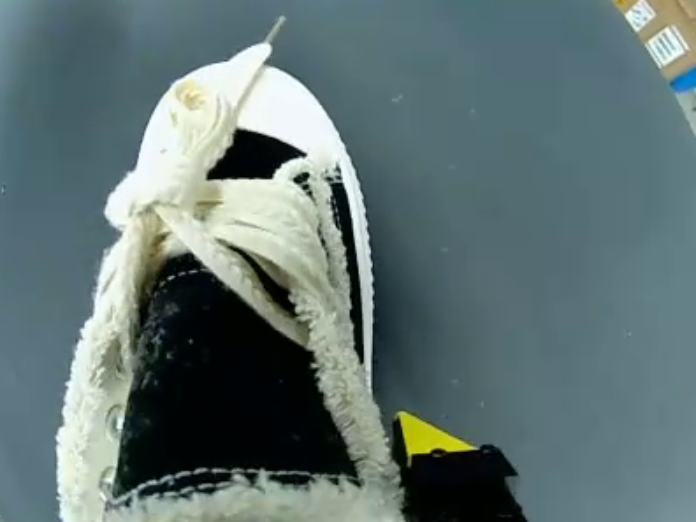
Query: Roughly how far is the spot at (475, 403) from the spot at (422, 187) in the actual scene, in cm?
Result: About 11.7 centimeters, straight-line.
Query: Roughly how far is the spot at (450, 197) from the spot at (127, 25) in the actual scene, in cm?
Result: About 23.9 centimeters, straight-line.
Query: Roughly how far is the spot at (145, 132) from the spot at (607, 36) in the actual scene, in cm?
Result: About 37.6 centimeters, straight-line.
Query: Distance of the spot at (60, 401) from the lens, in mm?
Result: Around 150 millimeters.
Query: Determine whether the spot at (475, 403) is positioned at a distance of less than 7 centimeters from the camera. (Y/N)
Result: N
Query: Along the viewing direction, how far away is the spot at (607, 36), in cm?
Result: Somewhere near 22.9 centimeters.
